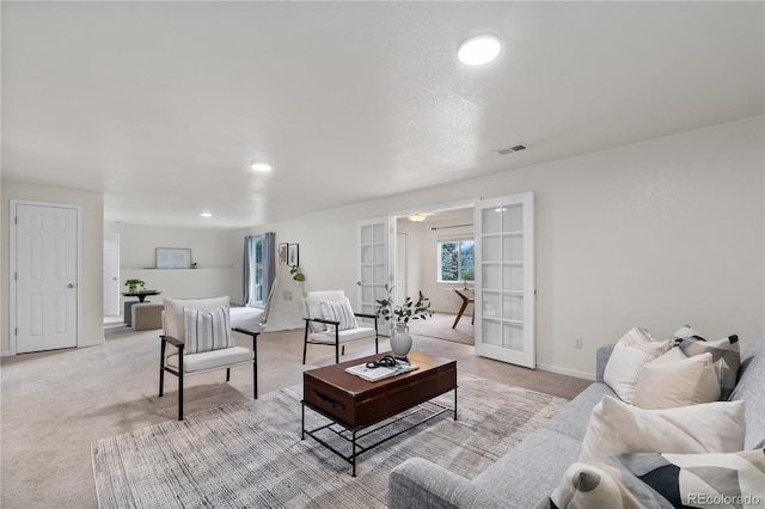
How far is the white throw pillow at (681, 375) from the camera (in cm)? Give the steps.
Opposite edges: (633, 394), (720, 383)
True span ≈ 38.0 cm
Span in pixels = sqrt((720 - 633)^2 + (394 - 383)^2) = 88 px
Focal length ≈ 350 px
Distance = focal length * true span / span in pixels = 350 * 38.0 / 88 = 151.1 cm
